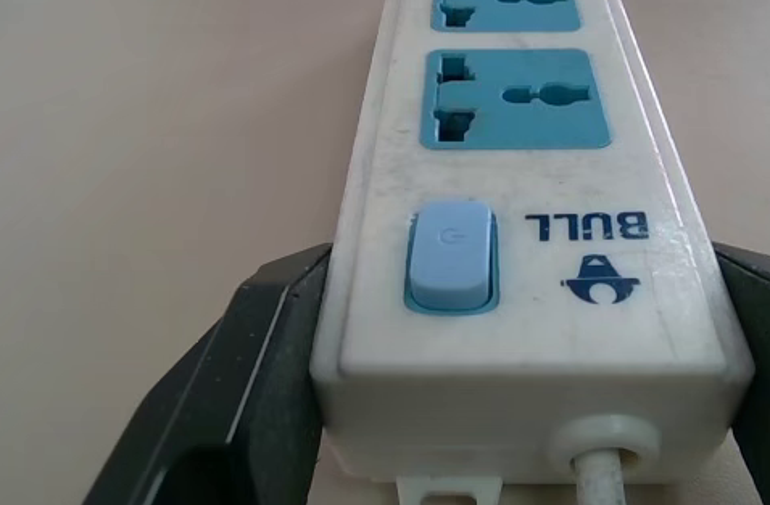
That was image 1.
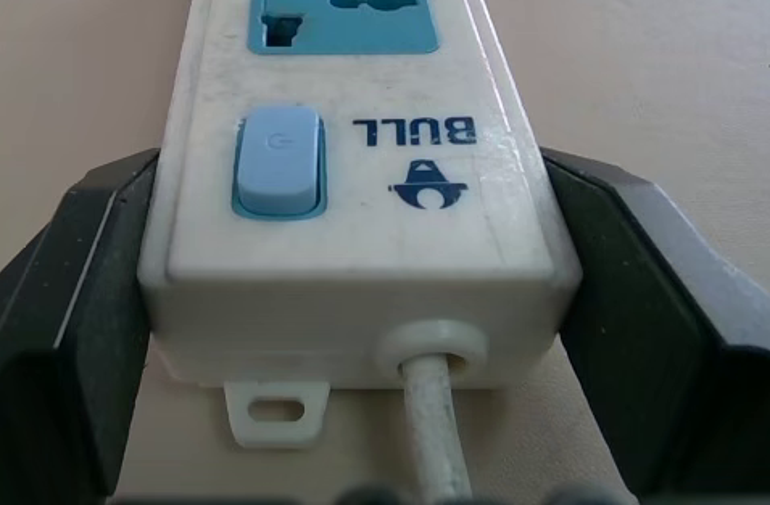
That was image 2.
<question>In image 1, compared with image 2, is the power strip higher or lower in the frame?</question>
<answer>lower</answer>
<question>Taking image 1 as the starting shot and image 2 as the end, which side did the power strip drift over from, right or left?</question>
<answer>right</answer>
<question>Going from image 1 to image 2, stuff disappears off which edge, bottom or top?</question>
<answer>top</answer>
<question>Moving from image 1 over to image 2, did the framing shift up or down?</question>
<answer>down</answer>
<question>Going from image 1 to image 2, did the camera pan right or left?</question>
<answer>right</answer>
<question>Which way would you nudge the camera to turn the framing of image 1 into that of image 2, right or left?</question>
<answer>right</answer>
